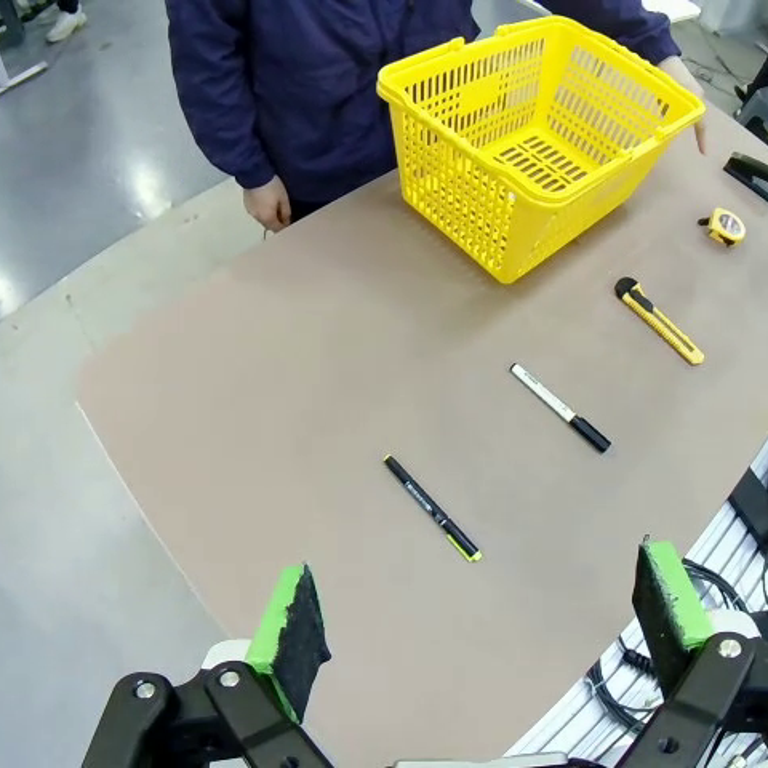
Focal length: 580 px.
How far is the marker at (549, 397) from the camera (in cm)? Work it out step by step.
Real size ≈ 13.7 cm
Edge pixels: (513, 365), (607, 449)
Apparent size = sqrt((607 - 513)^2 + (449 - 365)^2) = 126 px
Distance from the camera = focal length * real size / apparent size = 580 * 13.7 / 126 = 63.1 cm
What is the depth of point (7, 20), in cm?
219.6
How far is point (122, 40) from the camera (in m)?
2.349
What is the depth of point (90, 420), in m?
0.546
